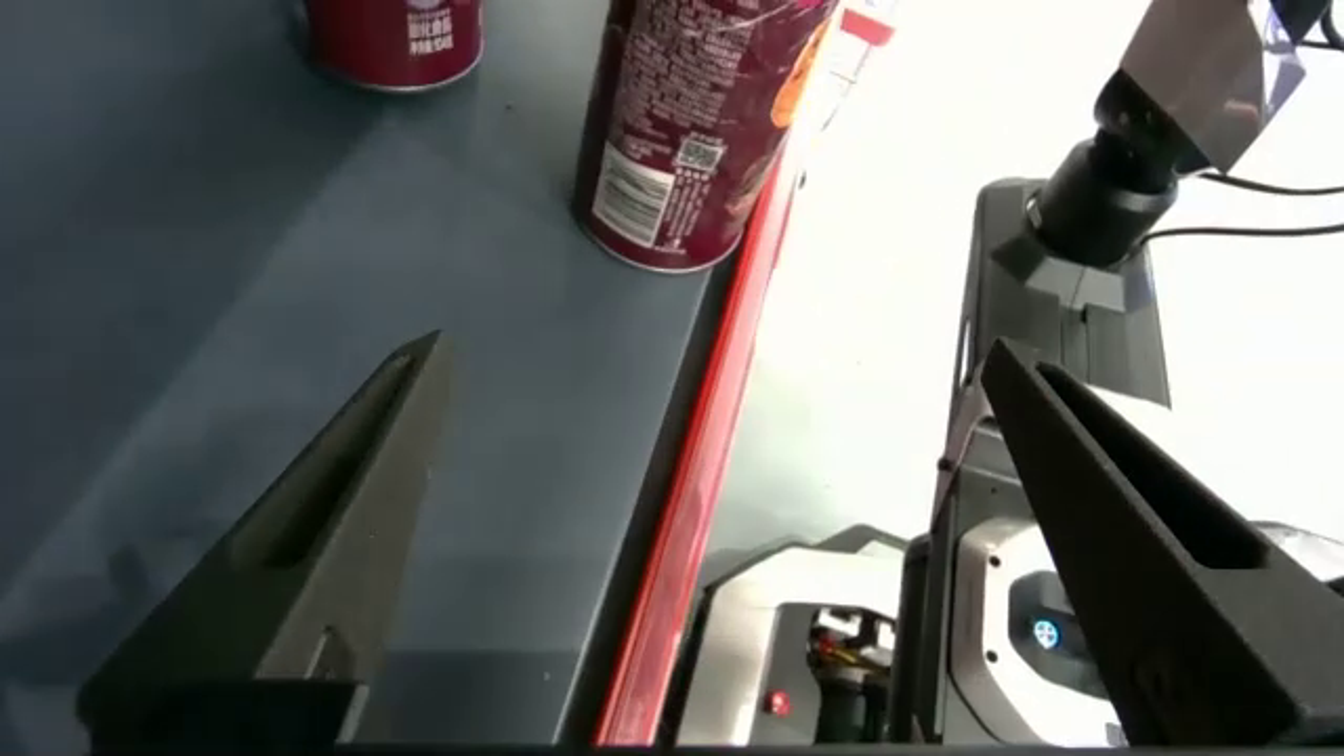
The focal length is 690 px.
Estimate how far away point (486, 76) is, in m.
0.276
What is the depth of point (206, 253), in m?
0.212
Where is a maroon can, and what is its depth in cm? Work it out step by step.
Position in the image: (400, 45)
Endpoints: (311, 46), (481, 46)
Apparent size = 481 − 311 = 170 px
Actual size ≈ 5.8 cm
Depth = focal length × actual size ÷ apparent size = 690 × 5.8 ÷ 170 = 23.5 cm
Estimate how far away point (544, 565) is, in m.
0.189
